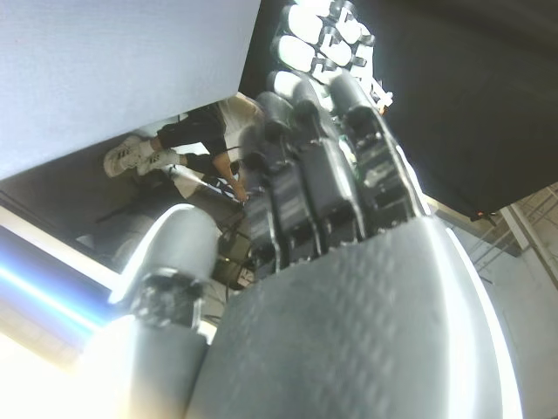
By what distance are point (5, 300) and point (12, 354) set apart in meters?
0.095

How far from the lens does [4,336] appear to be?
417 mm

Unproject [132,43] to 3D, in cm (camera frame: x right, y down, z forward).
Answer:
(-23.1, -25.0, 39.4)

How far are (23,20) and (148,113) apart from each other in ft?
0.806

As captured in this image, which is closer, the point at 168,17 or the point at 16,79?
the point at 16,79

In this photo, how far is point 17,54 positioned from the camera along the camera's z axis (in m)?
0.267

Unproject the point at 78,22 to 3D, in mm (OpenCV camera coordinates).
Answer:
(-243, -221, 307)

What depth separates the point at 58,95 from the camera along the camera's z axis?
32.9cm

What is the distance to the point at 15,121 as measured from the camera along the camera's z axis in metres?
0.296

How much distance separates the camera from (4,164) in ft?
1.008

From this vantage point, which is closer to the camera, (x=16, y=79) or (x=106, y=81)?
(x=16, y=79)

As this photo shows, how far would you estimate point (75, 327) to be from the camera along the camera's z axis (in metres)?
0.474

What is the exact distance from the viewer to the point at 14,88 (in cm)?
28.0

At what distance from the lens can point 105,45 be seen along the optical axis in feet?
1.167

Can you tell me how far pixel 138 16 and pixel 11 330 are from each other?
50.1 centimetres

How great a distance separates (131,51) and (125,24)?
3.8 centimetres

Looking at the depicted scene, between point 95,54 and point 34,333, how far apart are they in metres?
0.427

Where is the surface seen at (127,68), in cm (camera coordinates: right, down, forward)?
(-24.5, -22.2, 40.9)

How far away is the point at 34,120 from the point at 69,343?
0.349 meters

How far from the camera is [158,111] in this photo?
525 millimetres
